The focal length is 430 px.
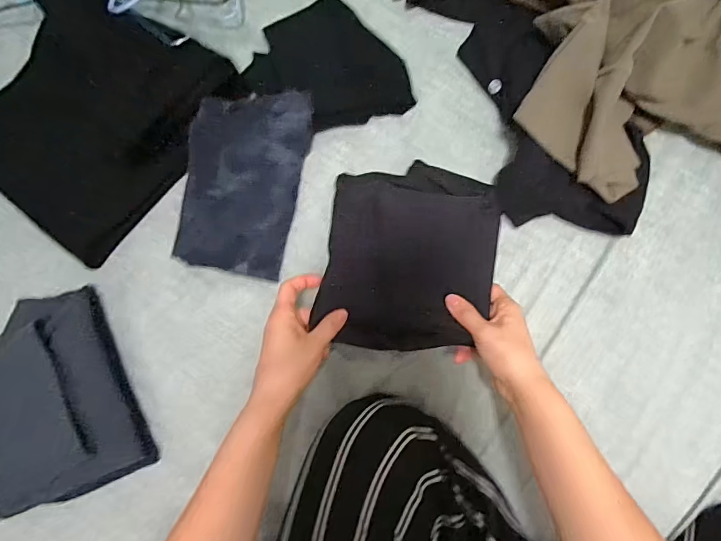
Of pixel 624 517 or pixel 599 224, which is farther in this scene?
pixel 599 224

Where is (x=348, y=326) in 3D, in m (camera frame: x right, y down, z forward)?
(-0.010, 0.059, 0.455)

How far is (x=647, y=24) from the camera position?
374 mm

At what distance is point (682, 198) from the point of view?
0.464 metres

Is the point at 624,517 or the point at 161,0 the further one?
the point at 161,0

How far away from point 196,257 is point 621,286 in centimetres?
49.9

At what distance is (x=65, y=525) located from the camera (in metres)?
0.532

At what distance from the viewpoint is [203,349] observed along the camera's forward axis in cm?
53.7

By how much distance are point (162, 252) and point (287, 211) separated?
16.1 centimetres

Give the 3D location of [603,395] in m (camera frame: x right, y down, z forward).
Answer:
(0.274, 0.141, 0.453)

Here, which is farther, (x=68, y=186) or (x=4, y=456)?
(x=68, y=186)

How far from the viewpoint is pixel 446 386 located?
1.598 feet

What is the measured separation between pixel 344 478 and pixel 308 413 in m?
0.131

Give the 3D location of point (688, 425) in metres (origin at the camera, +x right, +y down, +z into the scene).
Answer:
(0.354, 0.167, 0.425)

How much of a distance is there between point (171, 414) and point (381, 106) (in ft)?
1.485

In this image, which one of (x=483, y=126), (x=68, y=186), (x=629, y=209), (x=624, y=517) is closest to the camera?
(x=624, y=517)

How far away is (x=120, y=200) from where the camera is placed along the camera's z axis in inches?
21.99

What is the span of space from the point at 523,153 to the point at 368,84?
0.717ft

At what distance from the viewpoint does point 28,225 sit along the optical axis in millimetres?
598

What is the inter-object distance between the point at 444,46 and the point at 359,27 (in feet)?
0.364

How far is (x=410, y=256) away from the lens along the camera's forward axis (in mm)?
465

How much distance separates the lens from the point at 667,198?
18.27 inches

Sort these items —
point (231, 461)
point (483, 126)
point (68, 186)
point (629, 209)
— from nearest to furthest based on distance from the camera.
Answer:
point (231, 461)
point (629, 209)
point (483, 126)
point (68, 186)
